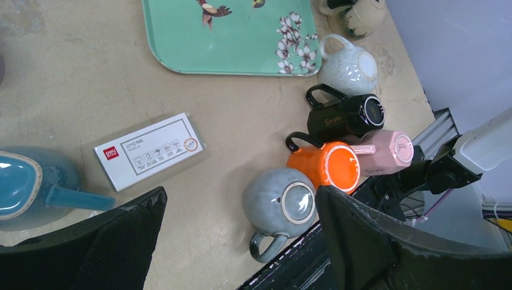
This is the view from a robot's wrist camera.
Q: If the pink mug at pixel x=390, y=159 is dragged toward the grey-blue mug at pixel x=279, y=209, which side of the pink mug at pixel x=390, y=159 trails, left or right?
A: right
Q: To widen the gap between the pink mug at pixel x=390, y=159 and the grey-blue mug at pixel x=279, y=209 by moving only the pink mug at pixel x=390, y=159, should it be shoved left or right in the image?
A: right
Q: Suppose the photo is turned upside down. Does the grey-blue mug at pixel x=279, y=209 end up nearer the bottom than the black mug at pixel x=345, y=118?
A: no
